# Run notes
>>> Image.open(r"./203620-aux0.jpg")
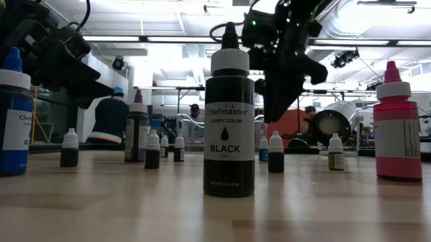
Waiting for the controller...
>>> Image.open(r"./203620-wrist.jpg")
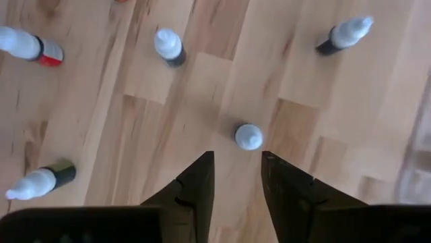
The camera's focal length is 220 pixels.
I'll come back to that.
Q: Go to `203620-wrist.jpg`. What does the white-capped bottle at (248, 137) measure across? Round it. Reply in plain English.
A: The width across the white-capped bottle at (248, 137) works out to 2 cm.
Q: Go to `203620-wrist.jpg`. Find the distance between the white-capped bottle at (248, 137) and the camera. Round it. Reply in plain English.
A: Relative to the camera, the white-capped bottle at (248, 137) sits at a depth of 14 cm.
